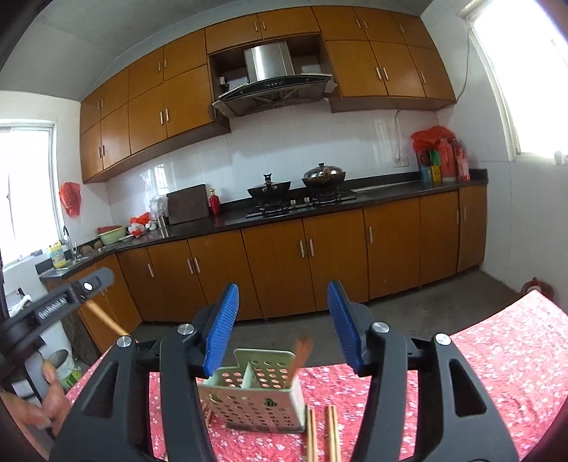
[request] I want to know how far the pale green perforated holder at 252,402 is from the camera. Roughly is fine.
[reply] The camera sees the pale green perforated holder at 252,402 at a depth of 0.2 meters.
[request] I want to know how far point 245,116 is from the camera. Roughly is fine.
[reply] The camera sees point 245,116 at a depth of 1.7 meters.
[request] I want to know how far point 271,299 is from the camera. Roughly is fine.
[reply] The camera sees point 271,299 at a depth of 1.5 meters.
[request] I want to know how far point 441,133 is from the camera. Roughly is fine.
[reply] The camera sees point 441,133 at a depth of 1.4 meters.
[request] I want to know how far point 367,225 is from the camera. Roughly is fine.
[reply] The camera sees point 367,225 at a depth of 1.3 meters.
